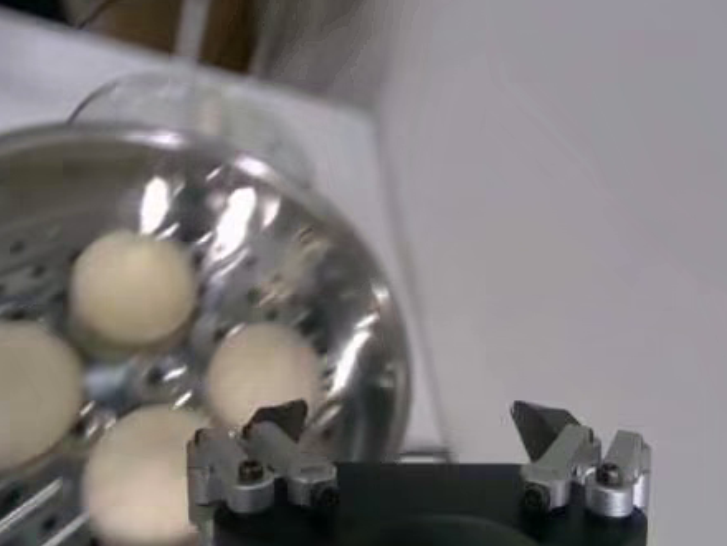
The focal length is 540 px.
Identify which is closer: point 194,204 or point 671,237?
point 671,237

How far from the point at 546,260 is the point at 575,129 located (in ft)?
0.39

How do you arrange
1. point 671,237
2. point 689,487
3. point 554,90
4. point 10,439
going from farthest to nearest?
point 554,90 → point 671,237 → point 689,487 → point 10,439

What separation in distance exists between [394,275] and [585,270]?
0.29 m

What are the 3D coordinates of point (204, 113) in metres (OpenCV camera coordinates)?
(-0.205, -0.205, 0.710)

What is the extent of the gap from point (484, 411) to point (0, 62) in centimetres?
66.3

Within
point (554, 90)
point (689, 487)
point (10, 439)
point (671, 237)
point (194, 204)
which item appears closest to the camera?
point (10, 439)

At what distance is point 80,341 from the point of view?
1.127 feet

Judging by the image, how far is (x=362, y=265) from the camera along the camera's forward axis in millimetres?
369

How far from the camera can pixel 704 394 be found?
330 mm

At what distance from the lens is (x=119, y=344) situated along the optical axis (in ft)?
1.14

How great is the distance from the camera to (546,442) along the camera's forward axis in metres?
0.18

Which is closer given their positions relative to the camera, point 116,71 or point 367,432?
point 367,432

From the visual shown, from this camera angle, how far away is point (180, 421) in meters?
0.30

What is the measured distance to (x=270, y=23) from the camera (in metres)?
1.66

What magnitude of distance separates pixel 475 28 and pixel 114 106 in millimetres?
444

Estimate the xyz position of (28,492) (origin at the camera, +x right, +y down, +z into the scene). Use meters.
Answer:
(-0.178, 0.116, 0.291)

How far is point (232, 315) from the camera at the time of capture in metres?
0.39

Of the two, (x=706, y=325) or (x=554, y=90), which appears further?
(x=554, y=90)

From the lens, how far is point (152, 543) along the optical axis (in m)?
0.28

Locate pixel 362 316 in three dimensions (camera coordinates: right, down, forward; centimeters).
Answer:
(0.0, 2.9, 36.0)

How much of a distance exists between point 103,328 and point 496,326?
353mm

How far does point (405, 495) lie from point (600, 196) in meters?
0.36
